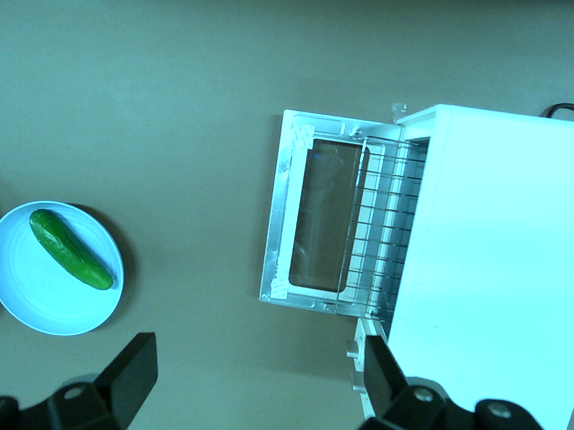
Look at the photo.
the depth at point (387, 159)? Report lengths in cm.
Roughly 51.1 cm.

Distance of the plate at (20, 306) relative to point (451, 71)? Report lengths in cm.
Roughly 77.6 cm.

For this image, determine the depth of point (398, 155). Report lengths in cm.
Roughly 49.8 cm.

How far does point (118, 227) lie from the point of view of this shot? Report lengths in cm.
Roughly 57.0 cm.

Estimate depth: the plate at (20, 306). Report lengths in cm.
Roughly 58.4 cm.

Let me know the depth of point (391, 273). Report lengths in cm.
Roughly 49.9 cm.

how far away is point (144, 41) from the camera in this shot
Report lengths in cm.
Roughly 51.6 cm.

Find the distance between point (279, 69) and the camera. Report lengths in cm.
Roughly 51.6 cm.

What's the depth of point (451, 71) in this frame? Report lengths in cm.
Roughly 50.5 cm.

